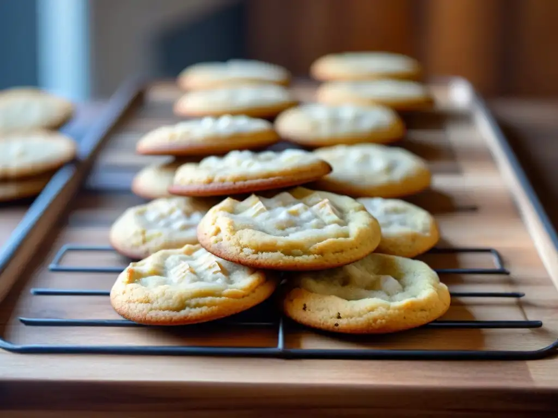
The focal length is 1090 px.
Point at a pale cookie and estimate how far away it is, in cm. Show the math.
Location: (289, 231)
Edges: (198, 231), (378, 231)
Size in the image = 378 − 198 = 180 px
True size ≈ 7.5 cm
Distance from the camera = focal length × true size / size in the image = 1090 × 7.5 / 180 = 45.4 cm
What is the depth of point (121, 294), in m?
0.442
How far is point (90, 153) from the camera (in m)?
0.629
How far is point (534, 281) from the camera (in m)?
0.489
